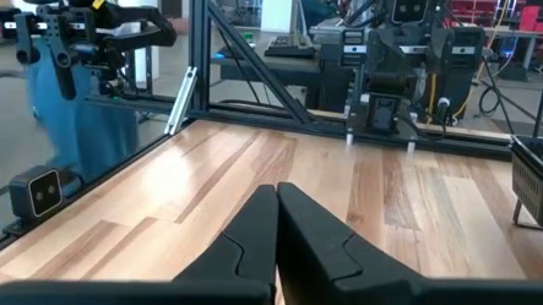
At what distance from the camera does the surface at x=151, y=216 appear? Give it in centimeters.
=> 46.2cm
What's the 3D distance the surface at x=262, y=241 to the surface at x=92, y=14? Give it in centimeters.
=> 81.0cm
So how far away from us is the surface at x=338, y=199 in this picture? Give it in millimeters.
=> 538mm
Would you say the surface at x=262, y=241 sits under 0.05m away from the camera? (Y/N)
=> N
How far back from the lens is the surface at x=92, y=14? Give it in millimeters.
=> 742mm
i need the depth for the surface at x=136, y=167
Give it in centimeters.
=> 58.6cm
